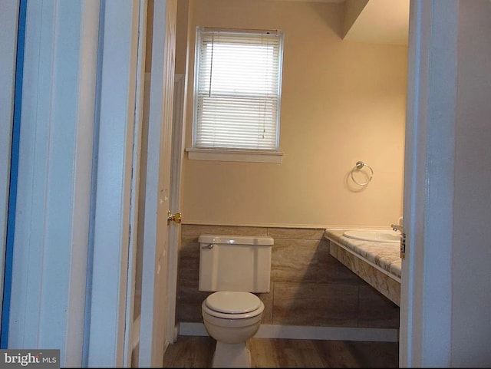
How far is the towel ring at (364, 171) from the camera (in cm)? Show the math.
Edges: (367, 164), (355, 184)
Physical size ≈ 17.0 cm
Apparent size = √((367 − 355)² + (184 − 164)²) = 23 px
Focal length ≈ 360 px
Distance from the camera = focal length × physical size ÷ apparent size = 360 × 17.0 ÷ 23 = 266.1 cm
